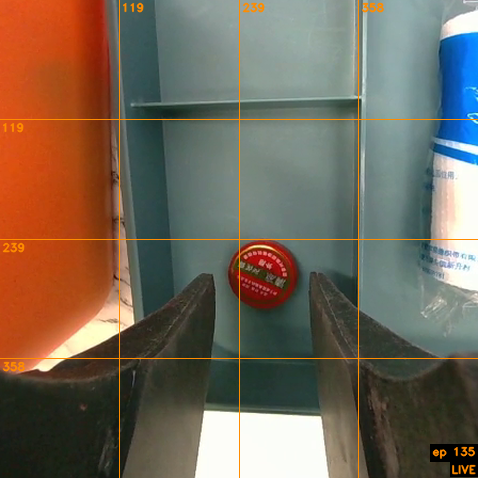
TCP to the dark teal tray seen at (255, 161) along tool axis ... 1.5 inches.
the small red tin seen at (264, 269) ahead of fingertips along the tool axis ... 0.4 inches.
